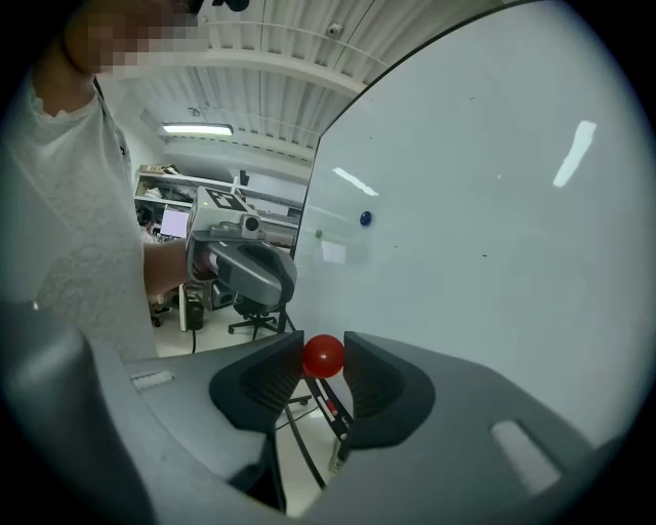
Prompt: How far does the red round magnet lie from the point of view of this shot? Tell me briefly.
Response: Maybe 4.2 inches.

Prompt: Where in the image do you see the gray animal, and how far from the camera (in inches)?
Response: I don't see any gray animal in this image.

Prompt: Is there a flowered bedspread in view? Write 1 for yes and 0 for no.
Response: 0

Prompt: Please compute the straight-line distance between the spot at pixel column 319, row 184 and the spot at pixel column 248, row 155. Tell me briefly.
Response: approx 112.3 inches

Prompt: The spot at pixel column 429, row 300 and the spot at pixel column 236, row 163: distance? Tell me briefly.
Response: My estimate is 135.5 inches.

